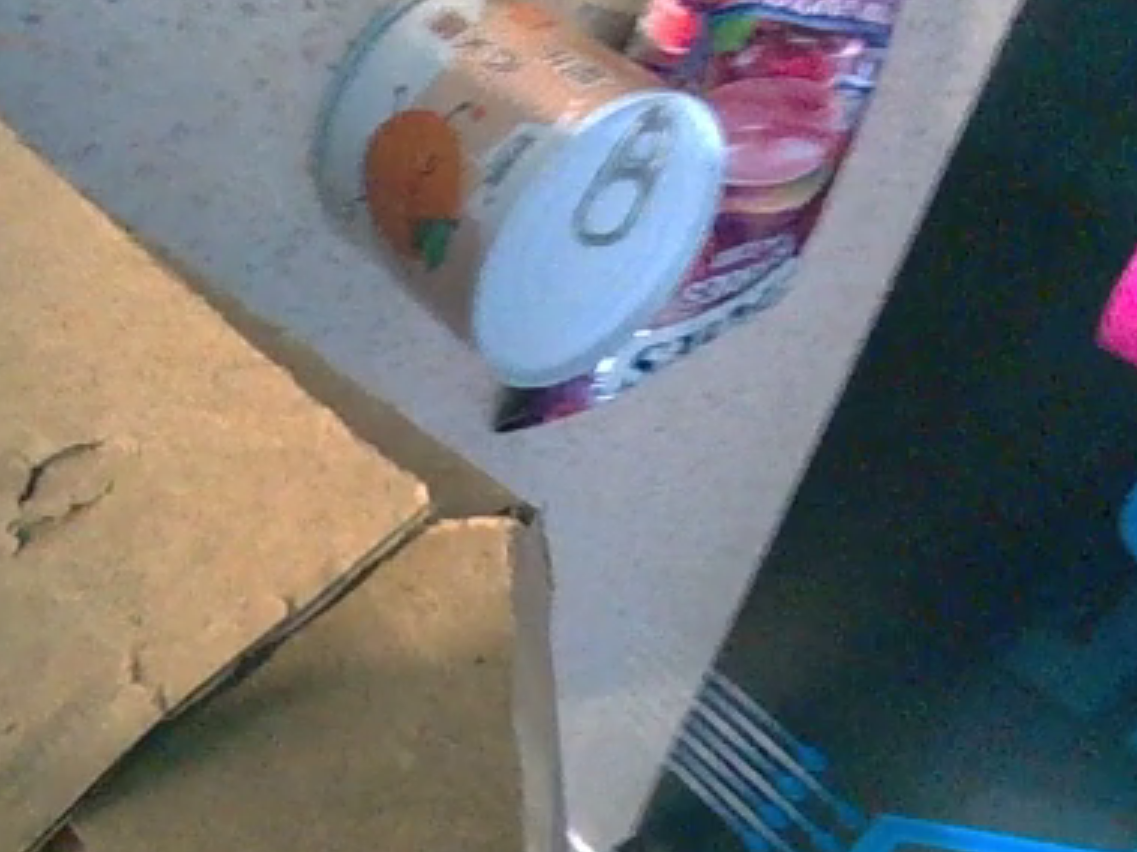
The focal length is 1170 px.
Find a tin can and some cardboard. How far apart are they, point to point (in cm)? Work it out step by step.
Tin can: at (529, 172), depth ≈ 23.5 cm
Cardboard: at (34, 532), depth ≈ 10.3 cm
Offset in the image plane ≈ 9.0 cm
Depth offset = 23.5 - 10.3 = 13.2 cm
Straight-line distance = sqrt(offset in the image plane^2 + depth offset^2) = sqrt(9.0^2 + 13.2^2) = 16.0 cm
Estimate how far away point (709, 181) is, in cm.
27.4
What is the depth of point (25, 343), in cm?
11.3
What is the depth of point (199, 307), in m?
0.11
